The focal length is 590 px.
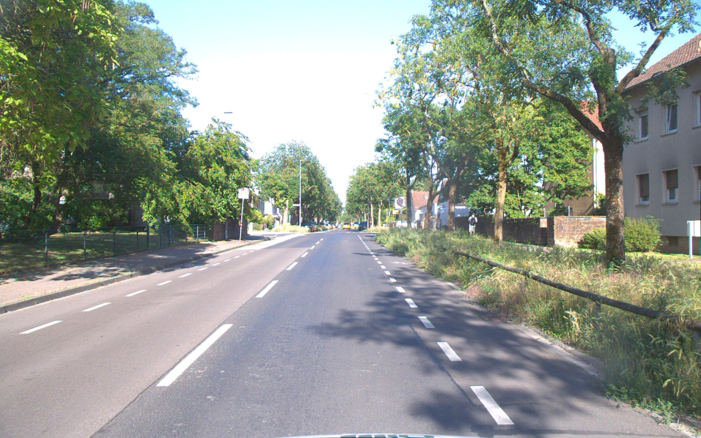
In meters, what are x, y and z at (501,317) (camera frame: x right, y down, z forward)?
(2.29, 1.53, 9.27)

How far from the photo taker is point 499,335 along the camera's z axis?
7.65 m

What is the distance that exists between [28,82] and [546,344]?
32.6 ft

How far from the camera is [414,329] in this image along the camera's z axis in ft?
26.1

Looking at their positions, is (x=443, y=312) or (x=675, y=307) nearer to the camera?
(x=675, y=307)

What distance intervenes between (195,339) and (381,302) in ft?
13.2

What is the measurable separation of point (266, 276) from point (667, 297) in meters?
10.7

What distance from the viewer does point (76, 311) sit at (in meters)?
9.55

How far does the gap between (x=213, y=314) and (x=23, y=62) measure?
236 inches

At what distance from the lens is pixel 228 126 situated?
38.4 metres

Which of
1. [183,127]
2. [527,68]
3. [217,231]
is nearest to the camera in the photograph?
[527,68]

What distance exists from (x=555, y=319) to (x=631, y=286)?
4.27ft

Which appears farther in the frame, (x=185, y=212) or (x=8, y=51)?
(x=185, y=212)

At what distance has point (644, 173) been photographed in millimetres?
26261

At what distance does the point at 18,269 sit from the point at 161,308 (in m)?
8.06

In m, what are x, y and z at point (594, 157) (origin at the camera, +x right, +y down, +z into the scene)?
(17.41, -4.08, 43.11)

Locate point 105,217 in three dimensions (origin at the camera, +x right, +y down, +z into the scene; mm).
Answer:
(-15251, 106, 35891)

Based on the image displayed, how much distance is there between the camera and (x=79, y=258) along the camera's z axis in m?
19.1

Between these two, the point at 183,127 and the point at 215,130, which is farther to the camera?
the point at 215,130

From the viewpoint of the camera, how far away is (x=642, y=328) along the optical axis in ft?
19.7

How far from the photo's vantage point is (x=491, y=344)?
714 cm

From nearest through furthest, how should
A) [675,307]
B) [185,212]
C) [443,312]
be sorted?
[675,307], [443,312], [185,212]

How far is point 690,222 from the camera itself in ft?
65.9
